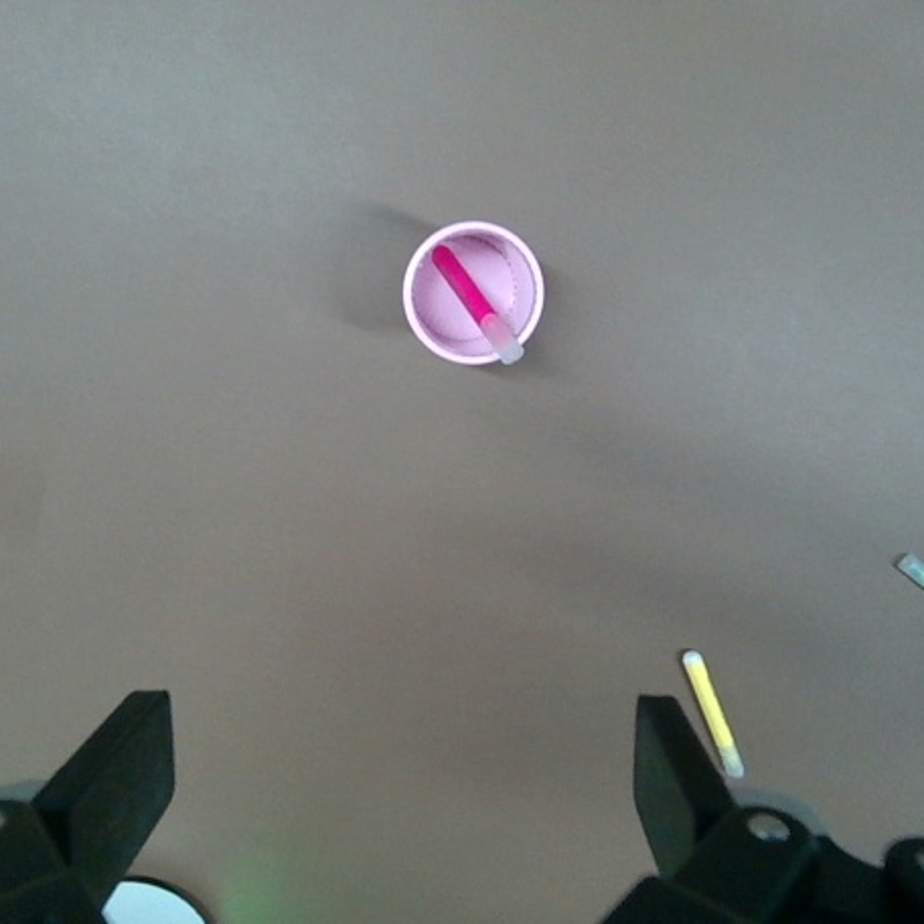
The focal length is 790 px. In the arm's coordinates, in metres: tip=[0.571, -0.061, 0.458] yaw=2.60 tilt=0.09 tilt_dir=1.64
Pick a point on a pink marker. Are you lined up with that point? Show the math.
Pink marker: at (495, 335)
Going straight down, the gripper lands at: (409, 429)
Offset right in the picture ≈ 0.057 m
Offset up in the picture ≈ 0.075 m
Picture right, in the arm's axes = (cos(yaw), sin(yaw)) = (cos(2.60), sin(2.60)) = (-0.857, 0.516)
Picture up, in the arm's axes = (-sin(yaw), cos(yaw)) = (-0.516, -0.857)
Move = offset right · picture right + offset up · picture up = 0.057 · (-0.857, 0.516) + 0.075 · (-0.516, -0.857) = (-0.088, -0.035) m
New position = tip + move = (0.571, -0.061) + (-0.088, -0.035) = (0.483, -0.096) m
Length of the move = √((-0.088)² + (-0.035)²) = 0.095 m
Lined up (within 0.02 m)? 0.095 ≥ 0.02, so no
